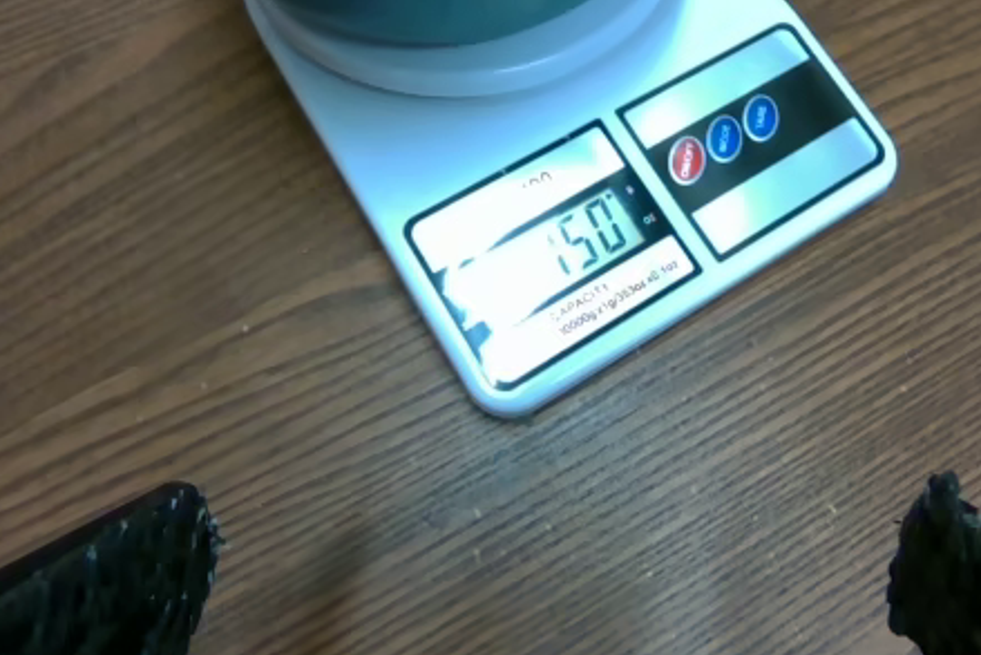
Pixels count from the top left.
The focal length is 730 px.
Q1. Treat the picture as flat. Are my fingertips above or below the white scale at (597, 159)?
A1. The fingertips appear below the white scale at (597, 159) in the picture.

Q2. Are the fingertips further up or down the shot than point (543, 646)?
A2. In the shot, the fingertips appear further up.

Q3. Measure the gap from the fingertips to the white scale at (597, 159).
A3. The gap is 0.138 m.

